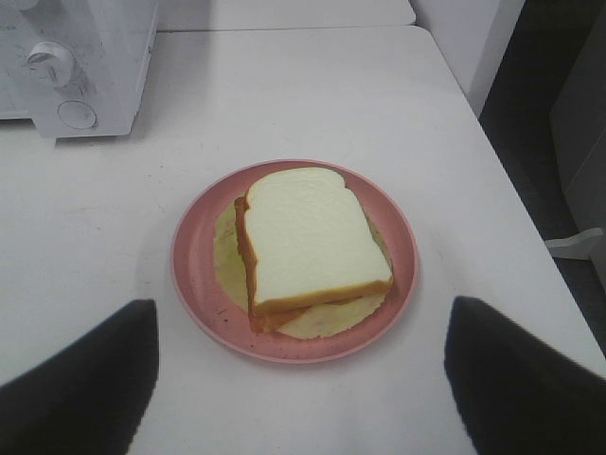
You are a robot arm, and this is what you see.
In image space, the end effector points at the microwave located at (74, 56) after moving up.
Relative to the jaws, the side-to-side position of the pink plate located at (211, 308) is 6.9 cm to the left.
The forward distance from the fingertips along the gripper's pointing direction to the pink plate located at (211, 308) is 22.9 cm.
To line the gripper up with the microwave located at (74, 56), it needs to move 20.0 cm to the left.
